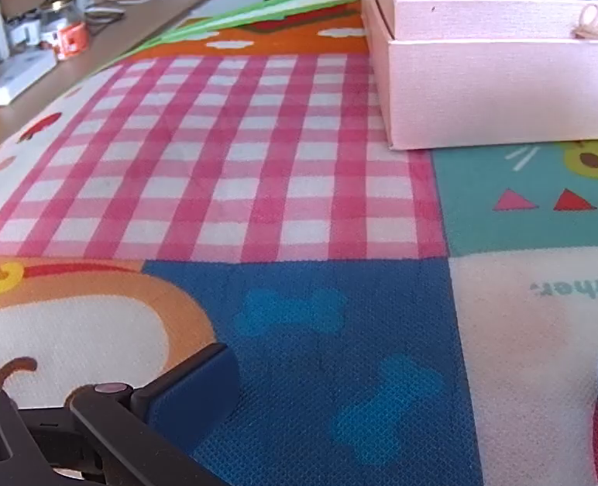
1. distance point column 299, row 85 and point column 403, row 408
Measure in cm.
21.3
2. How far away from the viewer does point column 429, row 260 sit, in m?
0.192
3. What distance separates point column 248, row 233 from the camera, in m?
0.212
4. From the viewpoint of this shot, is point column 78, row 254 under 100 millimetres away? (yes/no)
No
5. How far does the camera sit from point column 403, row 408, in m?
0.148
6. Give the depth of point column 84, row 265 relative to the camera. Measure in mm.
205
